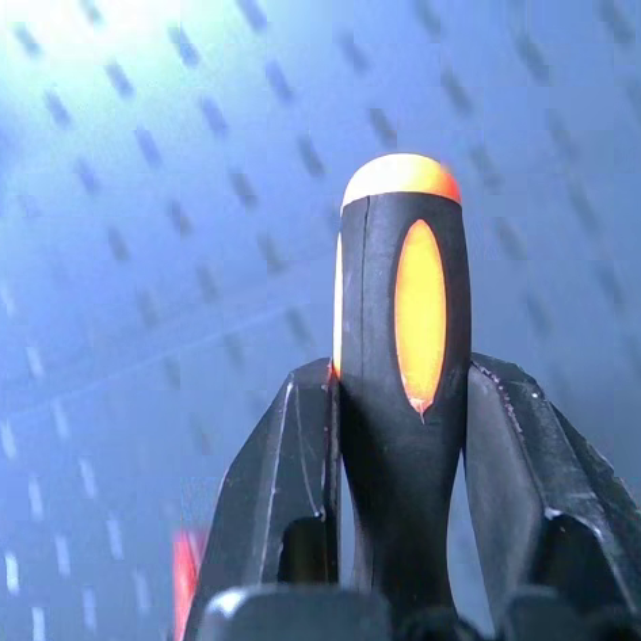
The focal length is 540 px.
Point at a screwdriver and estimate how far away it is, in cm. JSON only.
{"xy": [401, 339], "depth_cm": 8.5}
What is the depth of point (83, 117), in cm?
18.3
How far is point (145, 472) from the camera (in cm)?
19.2
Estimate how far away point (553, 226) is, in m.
0.166
